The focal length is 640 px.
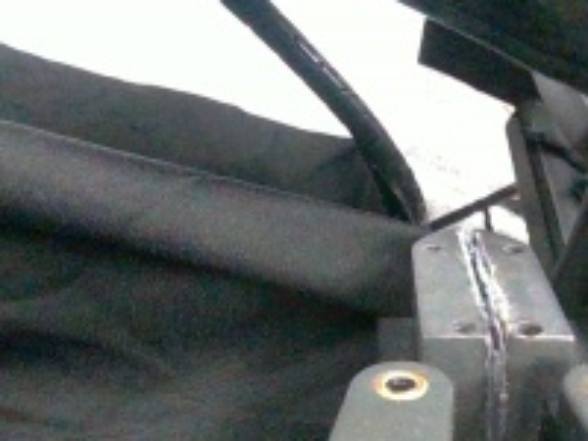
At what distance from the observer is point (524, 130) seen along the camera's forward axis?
833 mm

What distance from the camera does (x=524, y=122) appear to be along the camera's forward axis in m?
0.84

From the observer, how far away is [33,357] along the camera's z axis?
0.17 metres

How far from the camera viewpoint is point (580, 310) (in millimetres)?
384

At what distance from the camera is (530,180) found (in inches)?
30.80

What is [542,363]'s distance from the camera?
0.08 meters

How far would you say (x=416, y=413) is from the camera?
0.220 feet
